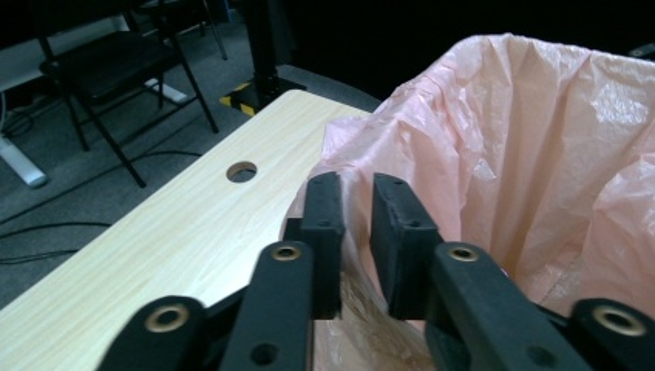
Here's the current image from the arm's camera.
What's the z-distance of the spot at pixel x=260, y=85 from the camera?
175.9 cm.
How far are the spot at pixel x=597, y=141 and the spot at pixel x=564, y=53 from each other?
4.7 cm.
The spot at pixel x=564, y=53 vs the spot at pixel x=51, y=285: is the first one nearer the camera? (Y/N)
Y.
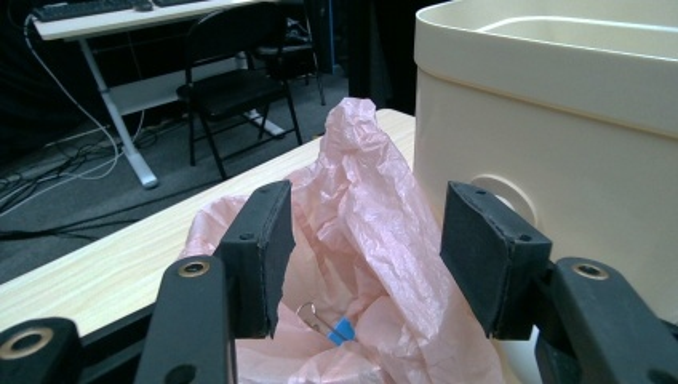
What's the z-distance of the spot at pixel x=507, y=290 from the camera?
7.6 cm.
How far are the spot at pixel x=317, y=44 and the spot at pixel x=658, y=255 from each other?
262.0 cm.
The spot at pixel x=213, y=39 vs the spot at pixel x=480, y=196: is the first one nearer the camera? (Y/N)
N.
